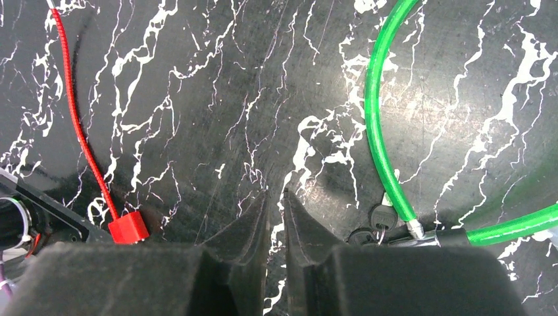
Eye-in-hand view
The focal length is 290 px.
1. Is the spot at 479,72 farther from the camera than the spot at 145,96?
no
2. Is the spot at 29,60 farther from the camera than the spot at 435,74?
yes
3. How far do you reckon the spot at 479,72 is from the spot at 505,122? Tell me briefly.
Straight line: 4.3 cm.
4. i need the depth for the spot at 296,165
Tell me briefly.
It's about 26.1 cm away.
5. is the spot at 505,122 closer than 14 cm to the camera
no
